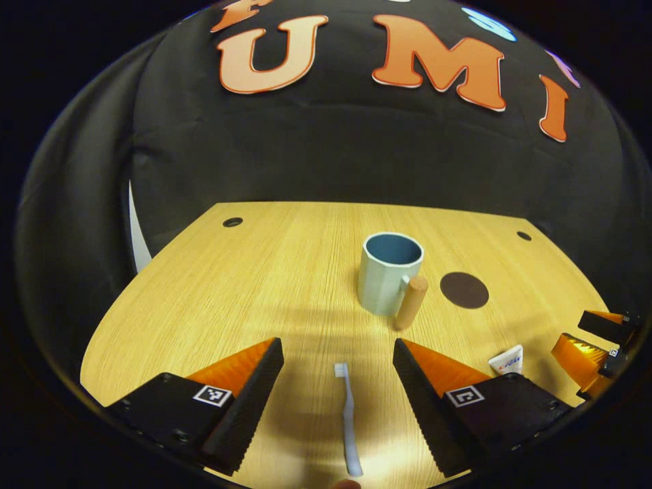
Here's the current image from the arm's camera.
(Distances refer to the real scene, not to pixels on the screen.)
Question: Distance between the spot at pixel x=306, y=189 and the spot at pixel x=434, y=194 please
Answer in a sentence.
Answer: The distance separating the spot at pixel x=306, y=189 and the spot at pixel x=434, y=194 is roughly 39 centimetres.

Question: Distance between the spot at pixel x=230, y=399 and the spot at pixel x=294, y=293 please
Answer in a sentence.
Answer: The distance separating the spot at pixel x=230, y=399 and the spot at pixel x=294, y=293 is roughly 26 centimetres.

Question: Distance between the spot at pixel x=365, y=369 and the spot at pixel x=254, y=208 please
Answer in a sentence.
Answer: The distance separating the spot at pixel x=365, y=369 and the spot at pixel x=254, y=208 is roughly 57 centimetres.

